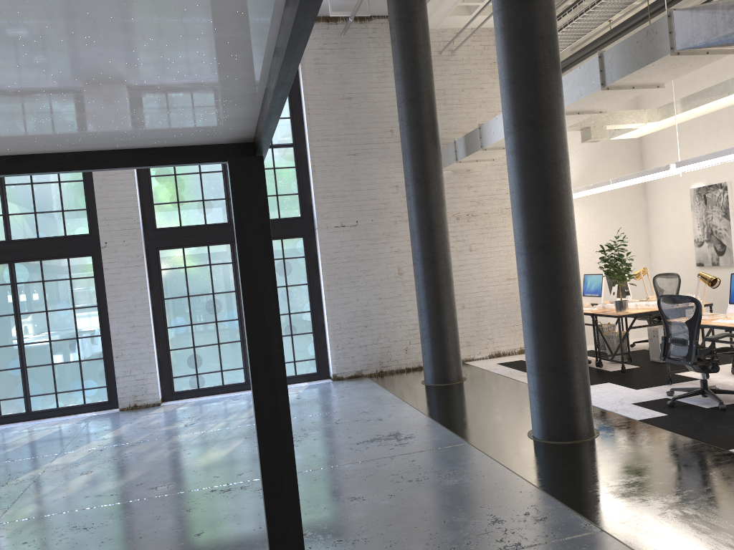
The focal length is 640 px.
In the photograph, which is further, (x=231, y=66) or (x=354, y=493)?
(x=354, y=493)

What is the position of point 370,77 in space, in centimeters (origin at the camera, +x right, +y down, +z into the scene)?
(6, -313, 960)

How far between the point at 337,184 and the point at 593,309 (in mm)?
4048

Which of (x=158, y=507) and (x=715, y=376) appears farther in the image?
(x=715, y=376)

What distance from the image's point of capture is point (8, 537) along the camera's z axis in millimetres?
4496

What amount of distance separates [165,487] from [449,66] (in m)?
7.47

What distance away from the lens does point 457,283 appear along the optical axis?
9.93 m

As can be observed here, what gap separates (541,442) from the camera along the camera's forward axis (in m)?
5.44

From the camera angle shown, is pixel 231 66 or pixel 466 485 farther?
pixel 466 485

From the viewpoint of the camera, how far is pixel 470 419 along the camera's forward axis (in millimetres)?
6468

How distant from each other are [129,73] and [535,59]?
422 cm

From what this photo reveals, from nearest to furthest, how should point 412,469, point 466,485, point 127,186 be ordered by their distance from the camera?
point 466,485 → point 412,469 → point 127,186

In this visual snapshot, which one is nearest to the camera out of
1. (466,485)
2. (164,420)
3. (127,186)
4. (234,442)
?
(466,485)

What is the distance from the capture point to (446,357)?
8.40 metres

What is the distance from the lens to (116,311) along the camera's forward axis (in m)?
8.81

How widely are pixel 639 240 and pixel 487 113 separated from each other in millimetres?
3377

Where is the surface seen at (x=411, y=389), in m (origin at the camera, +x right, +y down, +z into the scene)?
(0.59, 1.37, 8.31)

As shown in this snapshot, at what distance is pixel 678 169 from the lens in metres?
7.72

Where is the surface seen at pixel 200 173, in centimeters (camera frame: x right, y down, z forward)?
(-245, -164, 935)

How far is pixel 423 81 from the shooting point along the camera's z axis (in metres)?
8.30

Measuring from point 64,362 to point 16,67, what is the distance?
26.6 ft

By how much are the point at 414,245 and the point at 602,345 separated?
3.45 metres

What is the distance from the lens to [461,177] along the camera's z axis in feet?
32.6
